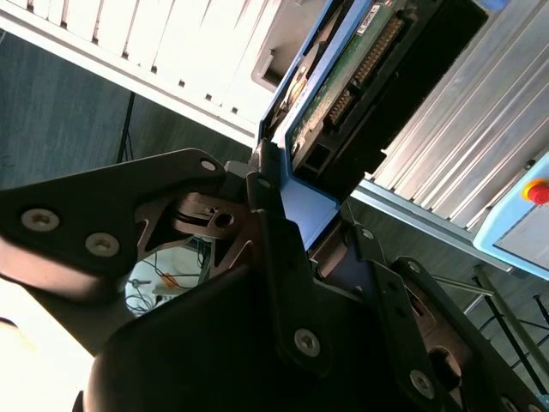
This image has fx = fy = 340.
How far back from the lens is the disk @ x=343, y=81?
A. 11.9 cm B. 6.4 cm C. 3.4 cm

A

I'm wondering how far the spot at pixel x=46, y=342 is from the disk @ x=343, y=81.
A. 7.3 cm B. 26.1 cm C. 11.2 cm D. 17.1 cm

C

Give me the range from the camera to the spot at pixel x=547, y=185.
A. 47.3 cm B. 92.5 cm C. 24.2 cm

A

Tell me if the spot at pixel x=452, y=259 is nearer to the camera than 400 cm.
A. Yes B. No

A

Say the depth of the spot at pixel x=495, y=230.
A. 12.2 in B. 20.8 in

B

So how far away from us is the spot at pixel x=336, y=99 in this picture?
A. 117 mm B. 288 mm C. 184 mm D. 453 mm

A

